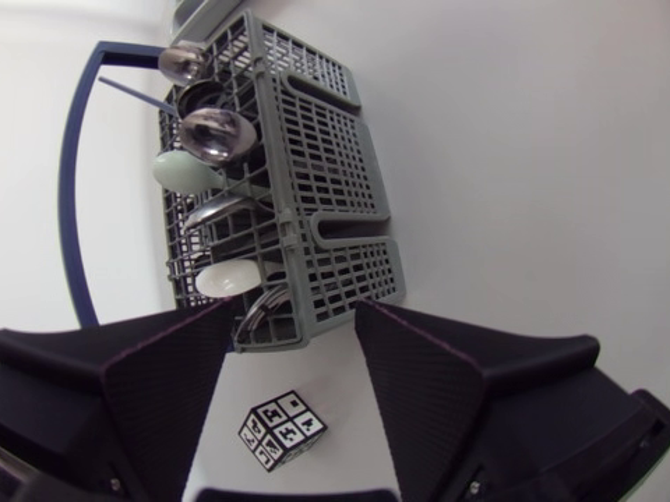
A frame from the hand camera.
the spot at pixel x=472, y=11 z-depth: 179 mm
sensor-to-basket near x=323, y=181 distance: 191 mm
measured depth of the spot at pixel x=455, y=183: 213 mm
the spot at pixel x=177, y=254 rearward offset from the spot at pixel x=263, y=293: 67 mm
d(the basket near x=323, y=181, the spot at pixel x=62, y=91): 691 mm
